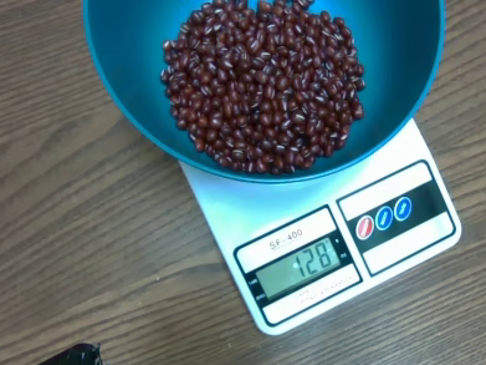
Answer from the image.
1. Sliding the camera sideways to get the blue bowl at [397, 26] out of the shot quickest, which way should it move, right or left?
Left.
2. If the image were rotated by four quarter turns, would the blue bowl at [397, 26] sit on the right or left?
Right.
